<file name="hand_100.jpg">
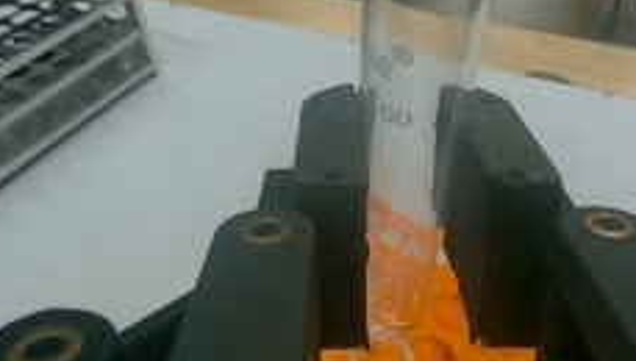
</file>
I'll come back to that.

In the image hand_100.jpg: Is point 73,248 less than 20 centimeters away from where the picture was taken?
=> no
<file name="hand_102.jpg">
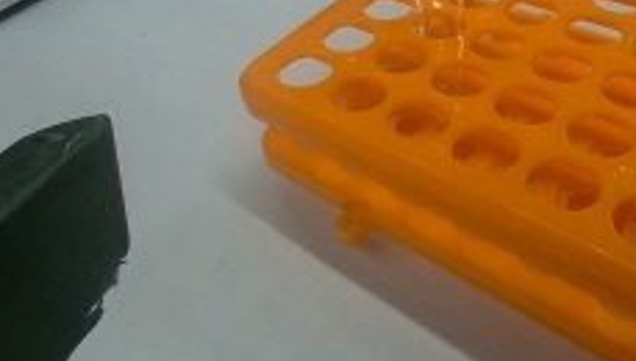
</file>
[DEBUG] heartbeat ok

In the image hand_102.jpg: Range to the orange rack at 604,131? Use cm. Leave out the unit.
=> 16.0
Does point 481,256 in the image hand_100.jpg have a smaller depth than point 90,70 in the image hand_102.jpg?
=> yes
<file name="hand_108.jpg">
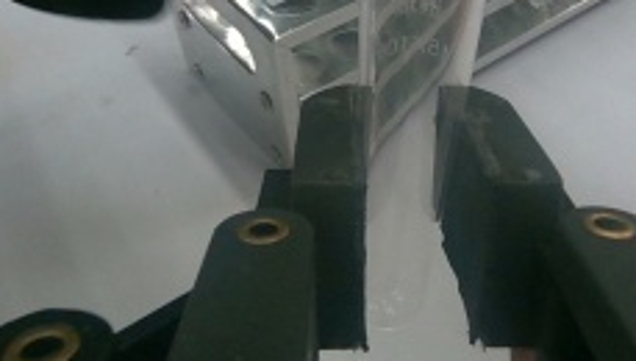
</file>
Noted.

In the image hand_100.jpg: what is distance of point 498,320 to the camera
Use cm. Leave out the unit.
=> 8.2
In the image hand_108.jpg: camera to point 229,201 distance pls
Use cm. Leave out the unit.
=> 24.7
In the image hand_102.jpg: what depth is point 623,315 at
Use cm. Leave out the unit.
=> 14.4
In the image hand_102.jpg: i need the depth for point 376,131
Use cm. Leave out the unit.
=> 17.1
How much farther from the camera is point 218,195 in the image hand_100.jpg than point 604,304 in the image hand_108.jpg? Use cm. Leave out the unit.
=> 31.1
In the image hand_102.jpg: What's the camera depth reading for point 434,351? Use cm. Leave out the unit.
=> 17.7
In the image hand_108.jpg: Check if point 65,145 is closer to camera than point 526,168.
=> no
